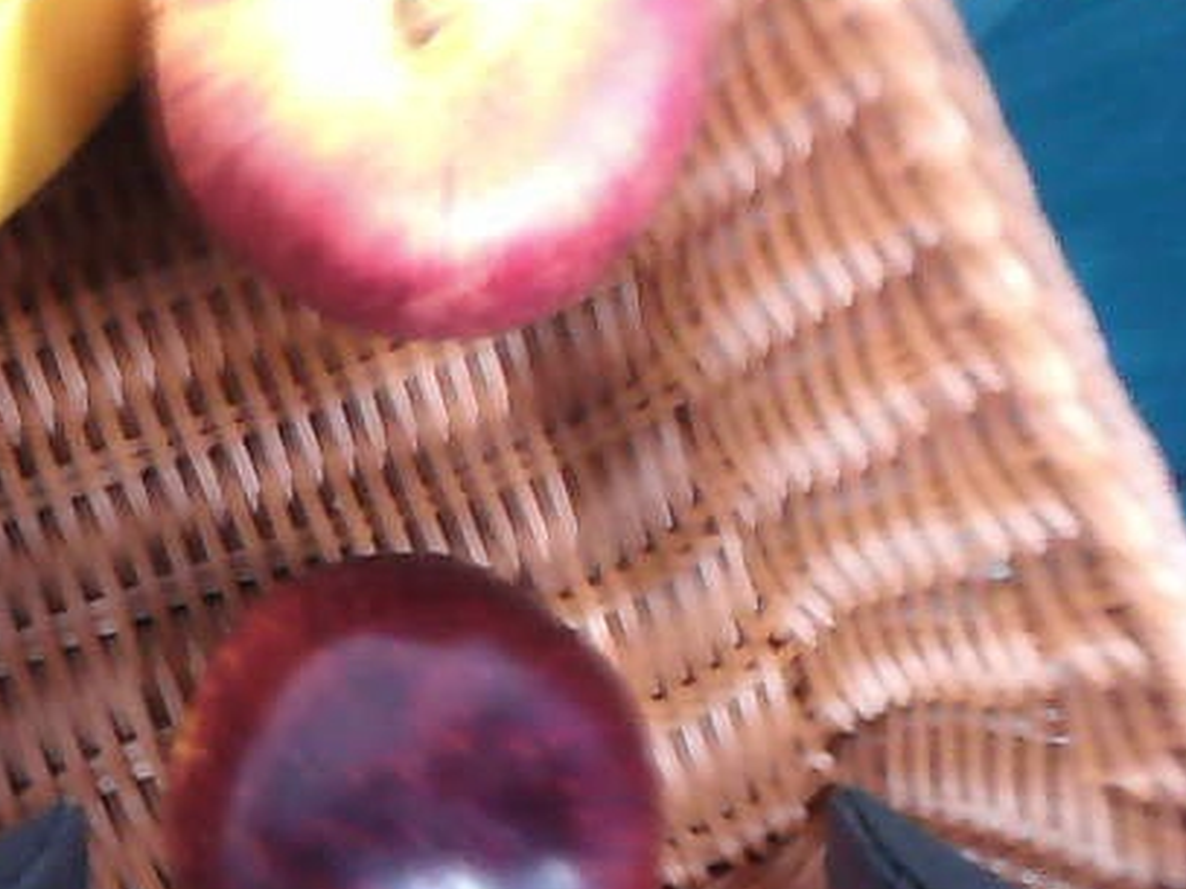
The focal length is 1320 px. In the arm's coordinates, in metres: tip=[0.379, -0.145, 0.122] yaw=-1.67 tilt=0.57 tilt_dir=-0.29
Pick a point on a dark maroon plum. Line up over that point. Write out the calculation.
Dark maroon plum: pixel (418, 823)
Where the gripper would land: (449, 829)
Offset right in the picture ≈ -0.003 m
Offset up in the picture ≈ 0.001 m
Picture right, in the arm's axes = (cos(yaw), sin(yaw)) = (cos(-1.67), sin(-1.67)) = (-0.099, -0.995)
Picture up, in the arm's axes = (-sin(yaw), cos(yaw)) = (0.995, -0.099)
Move = offset right × picture right + offset up × picture up = -0.003 × (-0.099, -0.995) + 0.001 × (0.995, -0.099) = (0.001, 0.003) m
Goal = tip + move = (0.379, -0.145) + (0.001, 0.003) = (0.380, -0.142) m
Length of the move = √(0.001² + 0.003²) = 0.003 m
Lined up already (within 0.02 m)? 0.003 < 0.02, so yes
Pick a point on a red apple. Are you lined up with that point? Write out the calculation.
Red apple: pixel (435, 21)
Where the gripper would land: (449, 829)
Offset right in the picture ≈ -0.003 m
Offset up in the picture ≈ 0.088 m
Picture right, in the arm's axes = (cos(yaw), sin(yaw)) = (cos(-1.67), sin(-1.67)) = (-0.099, -0.995)
Picture up, in the arm's axes = (-sin(yaw), cos(yaw)) = (0.995, -0.099)
Move = offset right × picture right + offset up × picture up = -0.003 × (-0.099, -0.995) + 0.088 × (0.995, -0.099) = (0.088, -0.006) m
Goal = tip + move = (0.379, -0.145) + (0.088, -0.006) = (0.467, -0.151) m
Length of the move = √(0.088² + (-0.006)²) = 0.088 m
Lined up (within 0.02 m)? 0.088 ≥ 0.02, so no
